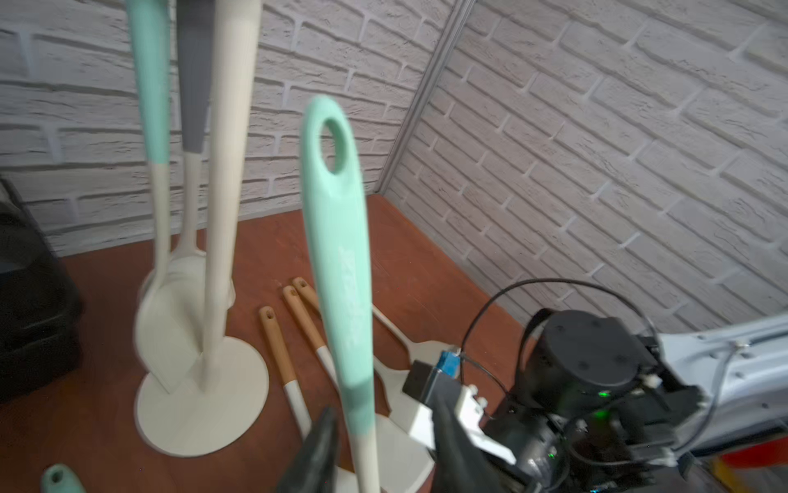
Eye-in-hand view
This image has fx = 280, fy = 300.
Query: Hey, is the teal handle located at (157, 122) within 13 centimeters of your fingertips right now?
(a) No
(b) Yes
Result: (a) No
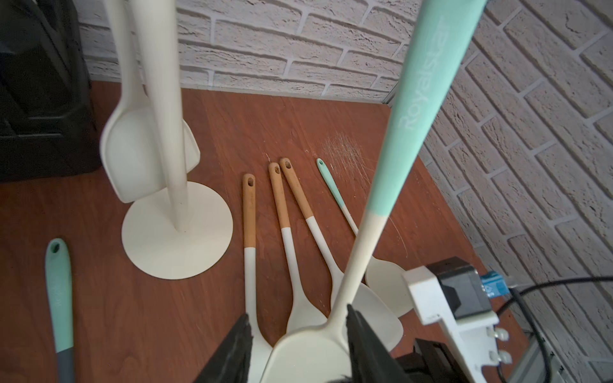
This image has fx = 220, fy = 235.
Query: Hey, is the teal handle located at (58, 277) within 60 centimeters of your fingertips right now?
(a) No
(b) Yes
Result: (b) Yes
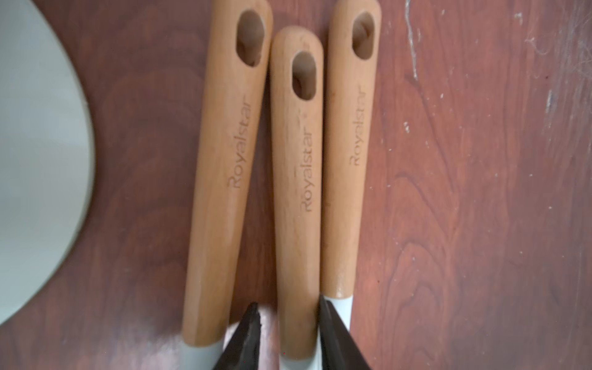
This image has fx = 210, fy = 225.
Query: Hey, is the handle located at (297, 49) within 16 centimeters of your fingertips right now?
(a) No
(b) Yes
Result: (b) Yes
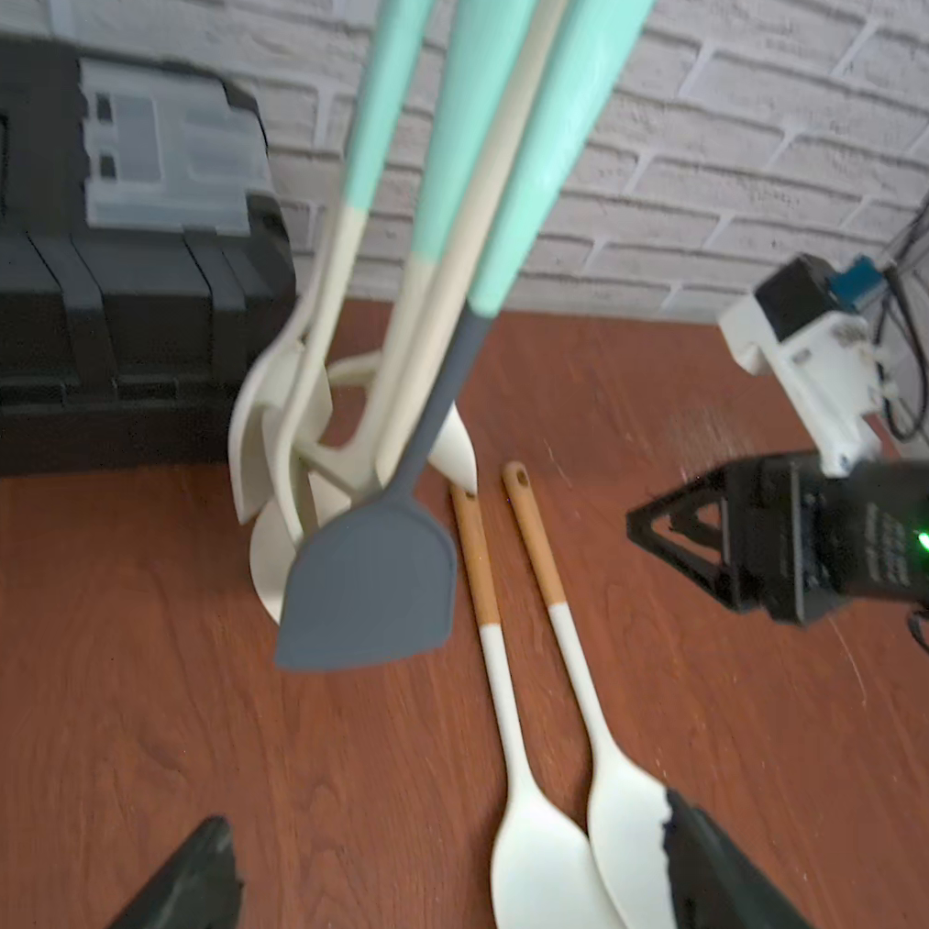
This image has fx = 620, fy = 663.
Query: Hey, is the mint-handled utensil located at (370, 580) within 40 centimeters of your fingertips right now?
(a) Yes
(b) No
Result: (a) Yes
